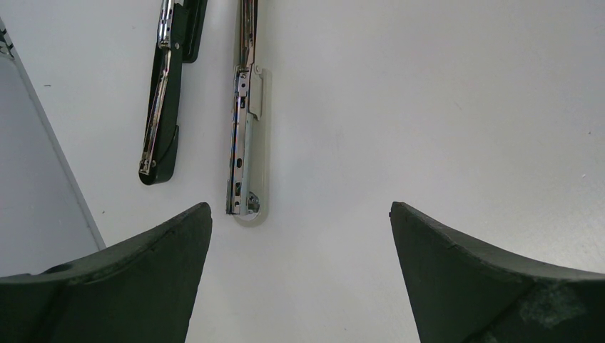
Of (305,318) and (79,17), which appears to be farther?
(79,17)

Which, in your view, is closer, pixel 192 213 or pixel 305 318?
pixel 192 213

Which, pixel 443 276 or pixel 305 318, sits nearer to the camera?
pixel 443 276

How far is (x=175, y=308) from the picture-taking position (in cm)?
10.6

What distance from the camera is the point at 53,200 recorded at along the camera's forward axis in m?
0.40

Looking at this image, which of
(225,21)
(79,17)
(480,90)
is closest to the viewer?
(480,90)

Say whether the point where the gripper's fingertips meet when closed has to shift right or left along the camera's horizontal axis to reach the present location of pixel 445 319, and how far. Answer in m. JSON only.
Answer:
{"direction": "right", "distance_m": 0.046}

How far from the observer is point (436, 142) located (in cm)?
25.2

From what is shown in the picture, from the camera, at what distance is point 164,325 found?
9.8cm

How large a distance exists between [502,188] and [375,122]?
112 mm

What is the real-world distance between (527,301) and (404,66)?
0.24 metres

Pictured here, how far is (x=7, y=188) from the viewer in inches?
14.27

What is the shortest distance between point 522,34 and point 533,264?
234 millimetres

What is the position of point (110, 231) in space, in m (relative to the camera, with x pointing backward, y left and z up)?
(-0.359, 0.229, -0.067)

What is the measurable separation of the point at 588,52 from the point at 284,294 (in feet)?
1.02

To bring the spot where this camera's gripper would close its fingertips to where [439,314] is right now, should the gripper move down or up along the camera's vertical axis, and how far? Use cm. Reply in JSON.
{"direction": "down", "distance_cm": 2.8}

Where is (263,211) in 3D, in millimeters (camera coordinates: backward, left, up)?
(-298, 40, -36)

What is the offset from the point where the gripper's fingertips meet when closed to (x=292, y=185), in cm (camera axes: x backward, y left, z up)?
(-14.1, 0.9, 0.7)

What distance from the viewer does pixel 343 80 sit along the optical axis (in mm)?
278

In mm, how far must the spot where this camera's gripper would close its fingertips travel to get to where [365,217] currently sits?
132

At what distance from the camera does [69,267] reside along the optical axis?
0.07 m

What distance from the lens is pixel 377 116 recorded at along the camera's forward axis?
268mm

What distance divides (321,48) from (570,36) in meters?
0.19

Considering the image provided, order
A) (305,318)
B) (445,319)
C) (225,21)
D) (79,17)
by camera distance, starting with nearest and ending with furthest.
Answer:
(445,319) < (305,318) < (225,21) < (79,17)

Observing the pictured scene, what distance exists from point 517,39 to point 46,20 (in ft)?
1.78

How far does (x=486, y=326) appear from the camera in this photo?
74 millimetres

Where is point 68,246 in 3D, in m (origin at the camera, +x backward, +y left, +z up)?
(-0.380, 0.295, -0.090)
